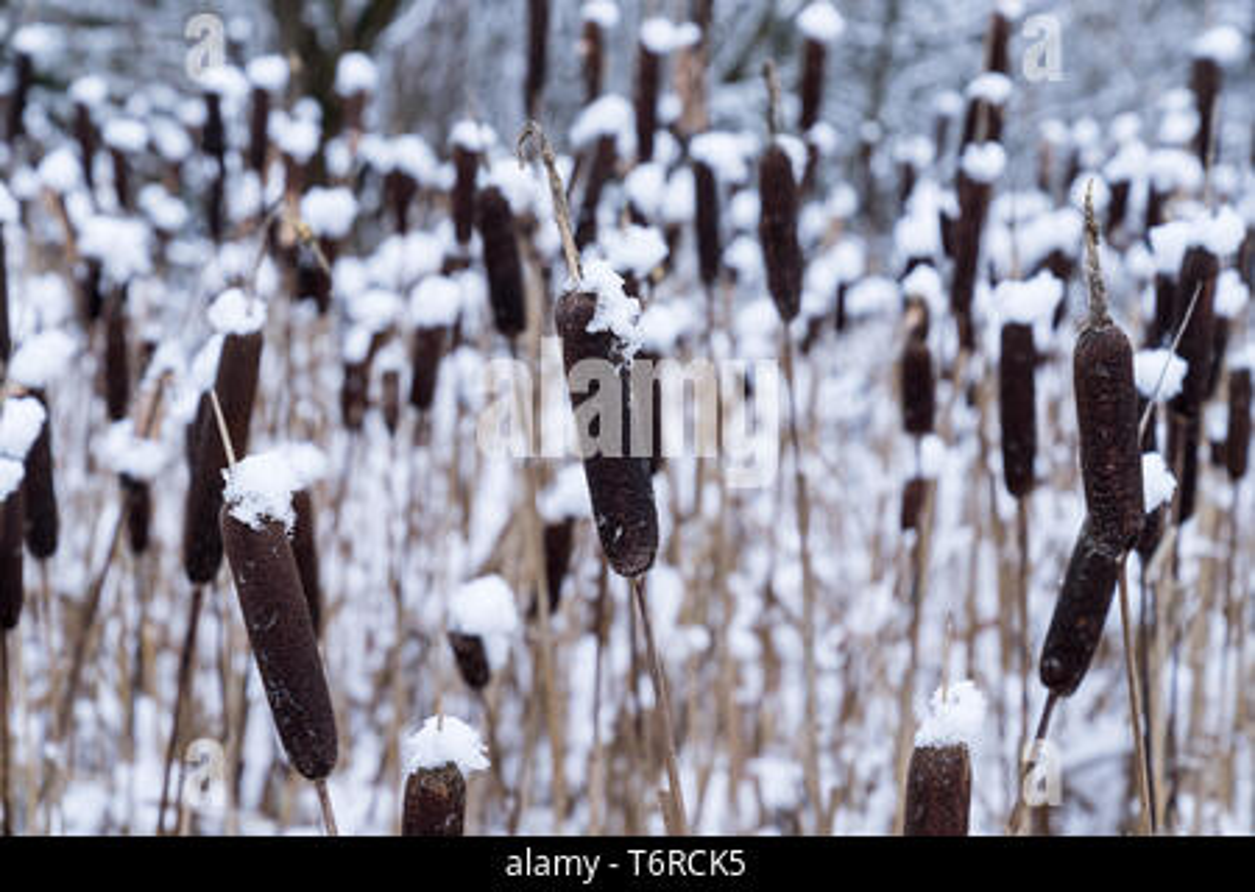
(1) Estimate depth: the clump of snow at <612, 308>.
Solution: 0.769m
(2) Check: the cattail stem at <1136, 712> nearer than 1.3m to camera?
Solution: Yes
